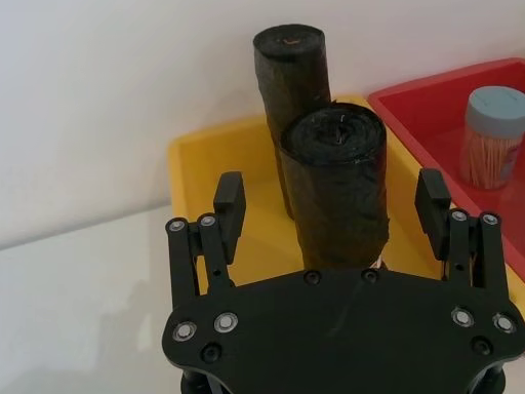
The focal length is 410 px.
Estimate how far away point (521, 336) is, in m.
0.10
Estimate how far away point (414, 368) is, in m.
0.10
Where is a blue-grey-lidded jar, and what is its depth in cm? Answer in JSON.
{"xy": [498, 111], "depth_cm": 33.4}
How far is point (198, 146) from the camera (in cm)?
34.5
